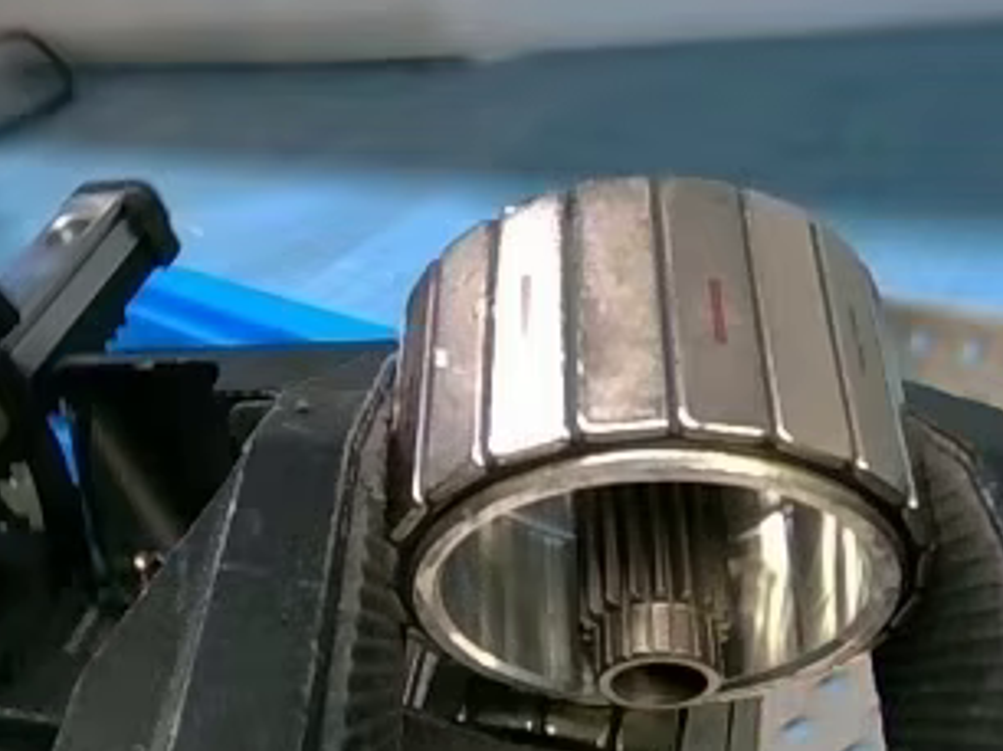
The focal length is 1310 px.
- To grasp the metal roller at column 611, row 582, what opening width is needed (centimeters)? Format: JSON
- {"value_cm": 3.1}
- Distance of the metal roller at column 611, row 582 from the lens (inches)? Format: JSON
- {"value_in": 3.6}
